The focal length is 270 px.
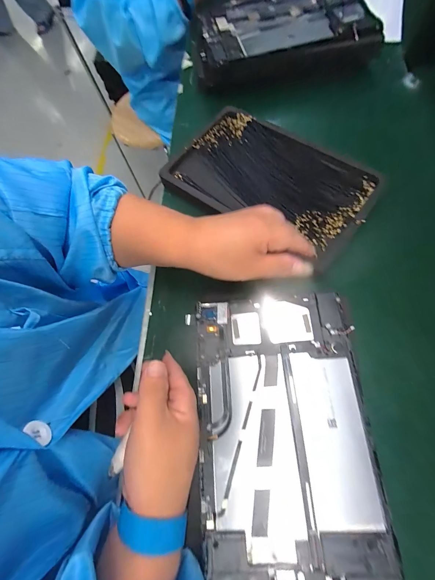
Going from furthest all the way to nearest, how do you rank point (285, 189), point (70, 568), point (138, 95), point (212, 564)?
point (138, 95), point (285, 189), point (212, 564), point (70, 568)

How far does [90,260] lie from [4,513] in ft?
0.602

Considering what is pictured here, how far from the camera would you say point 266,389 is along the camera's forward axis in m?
0.250

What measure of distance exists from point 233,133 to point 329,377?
13.21 inches

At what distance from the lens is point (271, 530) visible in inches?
8.40

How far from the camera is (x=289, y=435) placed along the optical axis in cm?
23.4

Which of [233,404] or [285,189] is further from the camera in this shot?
[285,189]

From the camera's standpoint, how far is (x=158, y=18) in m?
0.480

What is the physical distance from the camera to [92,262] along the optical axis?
0.245 m

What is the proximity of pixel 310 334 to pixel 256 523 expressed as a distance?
0.164 m

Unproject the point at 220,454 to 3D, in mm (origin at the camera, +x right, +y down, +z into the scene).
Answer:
(3, 146, 235)

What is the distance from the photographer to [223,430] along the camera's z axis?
24.2cm

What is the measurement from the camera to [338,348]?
257mm

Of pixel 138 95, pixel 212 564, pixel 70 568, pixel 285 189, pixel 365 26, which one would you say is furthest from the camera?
pixel 138 95

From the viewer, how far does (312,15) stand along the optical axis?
0.384 meters

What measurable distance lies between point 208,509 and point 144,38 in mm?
720

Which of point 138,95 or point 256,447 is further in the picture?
point 138,95

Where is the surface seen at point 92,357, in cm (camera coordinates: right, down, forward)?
(-13.3, 7.2, 28.3)

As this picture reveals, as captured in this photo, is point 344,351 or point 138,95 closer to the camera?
point 344,351

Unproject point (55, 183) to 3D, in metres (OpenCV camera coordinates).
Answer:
(-0.132, -0.087, 0.217)

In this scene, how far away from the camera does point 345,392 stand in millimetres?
244

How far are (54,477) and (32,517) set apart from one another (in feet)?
0.077

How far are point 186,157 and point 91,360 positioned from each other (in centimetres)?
28.3
